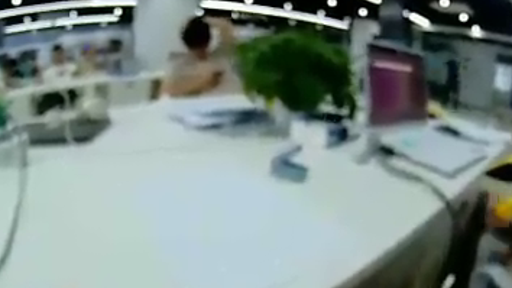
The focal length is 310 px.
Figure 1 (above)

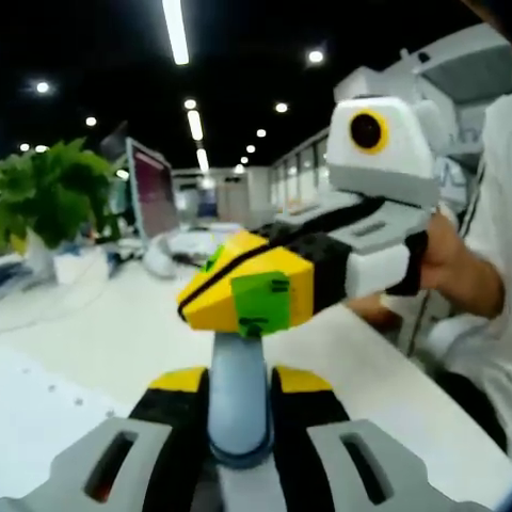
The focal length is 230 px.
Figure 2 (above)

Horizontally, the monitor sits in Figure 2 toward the left.
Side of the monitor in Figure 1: right.
